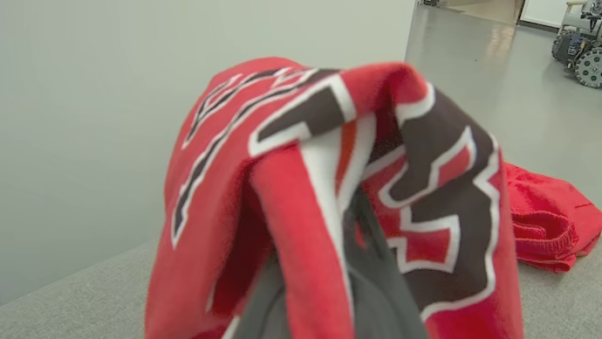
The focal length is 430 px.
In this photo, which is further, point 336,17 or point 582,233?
point 336,17

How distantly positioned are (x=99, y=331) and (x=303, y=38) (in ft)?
1.98

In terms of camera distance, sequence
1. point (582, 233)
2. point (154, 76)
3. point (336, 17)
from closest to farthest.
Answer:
point (582, 233) < point (154, 76) < point (336, 17)

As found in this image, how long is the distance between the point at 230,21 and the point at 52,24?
247mm

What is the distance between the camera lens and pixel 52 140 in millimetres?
562

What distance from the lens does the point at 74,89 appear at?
21.83 inches

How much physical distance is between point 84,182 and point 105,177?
0.094 ft

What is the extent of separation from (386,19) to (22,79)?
679 mm

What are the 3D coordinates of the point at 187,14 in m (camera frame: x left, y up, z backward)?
(0.162, 0.222, -0.612)

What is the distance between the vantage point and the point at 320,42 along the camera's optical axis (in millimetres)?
804

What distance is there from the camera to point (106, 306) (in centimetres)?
32.9

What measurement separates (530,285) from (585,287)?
6.0 centimetres

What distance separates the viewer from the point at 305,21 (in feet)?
2.49

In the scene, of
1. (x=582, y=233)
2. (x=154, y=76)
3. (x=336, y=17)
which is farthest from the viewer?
(x=336, y=17)

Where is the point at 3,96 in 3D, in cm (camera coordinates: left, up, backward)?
(35.0, 8.6, -50.6)

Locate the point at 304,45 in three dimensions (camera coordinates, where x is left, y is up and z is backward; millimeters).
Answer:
(-7, 228, -784)

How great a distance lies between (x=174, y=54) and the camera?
0.62m

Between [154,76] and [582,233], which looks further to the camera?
[154,76]

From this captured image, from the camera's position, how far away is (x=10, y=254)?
587 millimetres

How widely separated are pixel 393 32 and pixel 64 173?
70.7 centimetres

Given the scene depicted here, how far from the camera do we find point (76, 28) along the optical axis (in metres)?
0.53

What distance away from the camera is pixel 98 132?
597 mm
